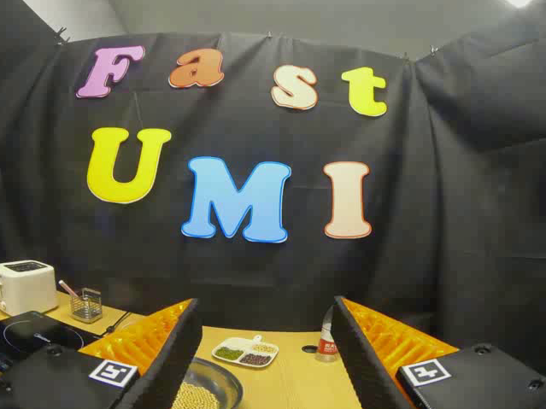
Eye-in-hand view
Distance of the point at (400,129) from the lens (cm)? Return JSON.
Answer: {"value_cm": 103.5}
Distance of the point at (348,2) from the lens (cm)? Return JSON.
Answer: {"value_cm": 165.0}
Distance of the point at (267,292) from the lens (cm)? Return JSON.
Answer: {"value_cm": 89.3}
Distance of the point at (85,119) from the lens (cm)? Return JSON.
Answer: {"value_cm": 89.7}
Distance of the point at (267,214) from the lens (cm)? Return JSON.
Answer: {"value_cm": 93.8}
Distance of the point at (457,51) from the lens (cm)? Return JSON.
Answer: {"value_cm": 83.2}
